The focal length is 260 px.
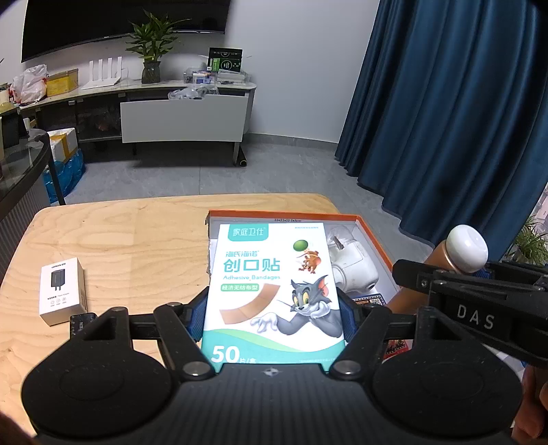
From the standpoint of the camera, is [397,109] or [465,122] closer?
[465,122]

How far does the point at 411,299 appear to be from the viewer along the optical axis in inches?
6.03

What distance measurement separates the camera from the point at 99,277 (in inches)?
10.37

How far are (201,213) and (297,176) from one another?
42.96 inches

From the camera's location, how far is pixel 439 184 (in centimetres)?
97.2

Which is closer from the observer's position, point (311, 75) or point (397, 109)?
point (397, 109)

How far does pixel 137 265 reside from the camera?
29.1cm

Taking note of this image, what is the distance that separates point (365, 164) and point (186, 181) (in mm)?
1008

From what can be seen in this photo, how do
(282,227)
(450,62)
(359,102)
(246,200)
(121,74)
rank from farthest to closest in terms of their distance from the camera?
(359,102), (121,74), (450,62), (246,200), (282,227)

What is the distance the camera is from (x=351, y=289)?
290 millimetres

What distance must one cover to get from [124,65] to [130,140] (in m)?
0.579

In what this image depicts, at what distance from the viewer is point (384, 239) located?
110.7 cm

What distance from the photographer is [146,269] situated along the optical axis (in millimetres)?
291

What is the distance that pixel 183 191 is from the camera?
1.095 m

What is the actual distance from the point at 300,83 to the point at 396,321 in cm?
167.8

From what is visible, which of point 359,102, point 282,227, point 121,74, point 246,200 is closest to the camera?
point 282,227

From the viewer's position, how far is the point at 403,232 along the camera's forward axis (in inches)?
46.56

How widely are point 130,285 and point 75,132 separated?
1228 mm

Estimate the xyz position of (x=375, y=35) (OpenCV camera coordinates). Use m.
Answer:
(0.618, -1.209, 1.114)

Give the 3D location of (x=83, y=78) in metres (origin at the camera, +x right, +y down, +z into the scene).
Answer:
(-1.141, -0.933, 1.002)

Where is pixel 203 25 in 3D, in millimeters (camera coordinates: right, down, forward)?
(-385, -1148, 1023)

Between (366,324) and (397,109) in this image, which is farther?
(397,109)

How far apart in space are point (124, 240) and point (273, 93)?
1469 mm
